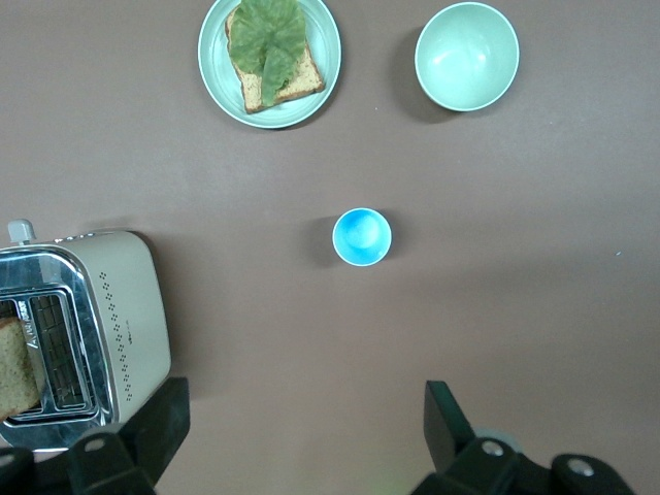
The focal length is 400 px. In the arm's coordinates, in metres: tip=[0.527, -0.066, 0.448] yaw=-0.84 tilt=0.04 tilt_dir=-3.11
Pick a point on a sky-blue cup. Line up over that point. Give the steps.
Sky-blue cup: at (361, 232)
Going straight down, the gripper lands at: (333, 257)
Offset right in the image ≈ 0.042 m
Offset up in the image ≈ 0.040 m
Image right, in the arm's axes = (cos(yaw), sin(yaw)) = (cos(-0.84), sin(-0.84)) = (0.667, -0.745)
Image up, in the arm's axes = (-sin(yaw), cos(yaw)) = (0.745, 0.667)
Move = offset right × image right + offset up × image up = 0.042 × (0.667, -0.745) + 0.040 × (0.745, 0.667) = (0.058, -0.005) m
Goal = tip + move = (0.527, -0.066) + (0.058, -0.005) = (0.585, -0.071) m
Distance to move = √(0.058² + (-0.005)²) = 0.058 m
Lined up to begin with (within 0.02 m)? 0.058 ≥ 0.02, so no
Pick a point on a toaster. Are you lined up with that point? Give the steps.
Toaster: at (84, 293)
Going straight down, the gripper lands at: (333, 257)
Offset right in the image ≈ -0.275 m
Offset up in the image ≈ -0.011 m
Image right, in the arm's axes = (cos(yaw), sin(yaw)) = (cos(-0.84), sin(-0.84)) = (0.667, -0.745)
Image up, in the arm's axes = (-sin(yaw), cos(yaw)) = (0.745, 0.667)
Move = offset right × image right + offset up × image up = -0.275 × (0.667, -0.745) + (-0.011) × (0.745, 0.667) = (-0.192, 0.198) m
Goal = tip + move = (0.527, -0.066) + (-0.192, 0.198) = (0.335, 0.132) m
Distance to move = √((-0.192)² + 0.198²) = 0.276 m
Lined up (within 0.02 m)? 0.276 ≥ 0.02, so no
